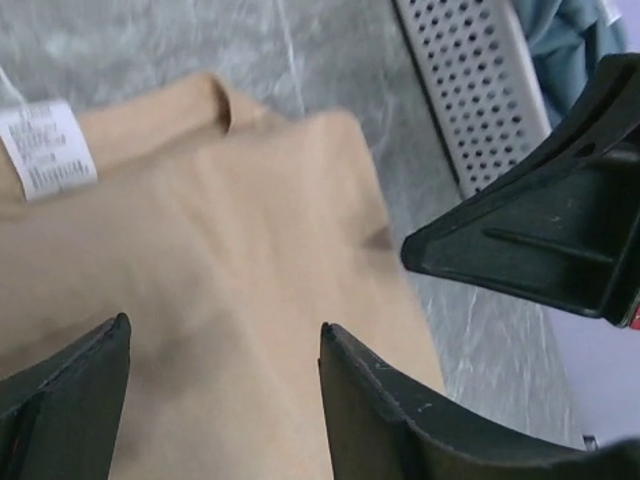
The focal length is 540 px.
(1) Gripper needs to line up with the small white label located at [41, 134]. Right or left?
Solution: left
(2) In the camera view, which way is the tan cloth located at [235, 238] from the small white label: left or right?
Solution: right
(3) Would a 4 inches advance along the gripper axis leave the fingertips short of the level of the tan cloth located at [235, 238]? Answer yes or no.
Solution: no
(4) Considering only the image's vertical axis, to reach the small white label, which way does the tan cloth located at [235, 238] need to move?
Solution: up
